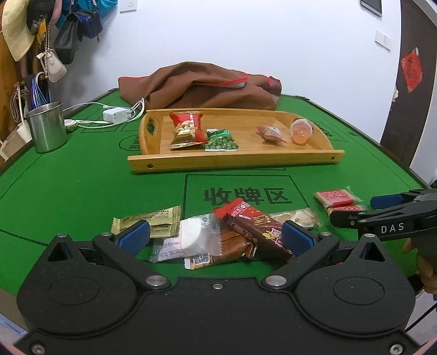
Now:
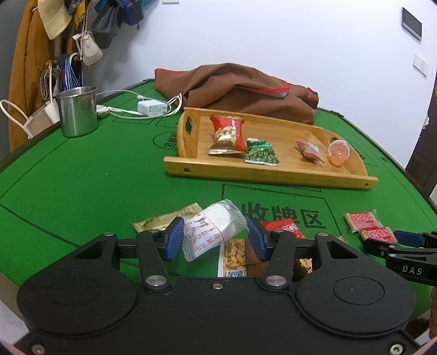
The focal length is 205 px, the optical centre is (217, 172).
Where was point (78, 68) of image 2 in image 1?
[45, 86]
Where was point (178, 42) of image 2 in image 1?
[138, 49]
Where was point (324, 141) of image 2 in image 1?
[287, 124]
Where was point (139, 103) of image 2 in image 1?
[104, 112]
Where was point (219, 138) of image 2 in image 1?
[179, 133]
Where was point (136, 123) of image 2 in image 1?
[103, 132]
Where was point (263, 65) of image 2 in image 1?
[223, 60]
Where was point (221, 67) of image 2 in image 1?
[179, 67]
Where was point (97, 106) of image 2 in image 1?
[66, 121]
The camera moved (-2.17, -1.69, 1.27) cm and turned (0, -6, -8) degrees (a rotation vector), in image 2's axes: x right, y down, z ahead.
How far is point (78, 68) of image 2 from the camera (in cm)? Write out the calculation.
Match in image 1: (45, 86)
Lens distortion: too large to triangulate
Estimated depth ≈ 58.7 cm
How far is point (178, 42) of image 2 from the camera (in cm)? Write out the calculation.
Match in image 1: (138, 49)
Lens distortion: too large to triangulate
Estimated depth ≈ 80.1 cm
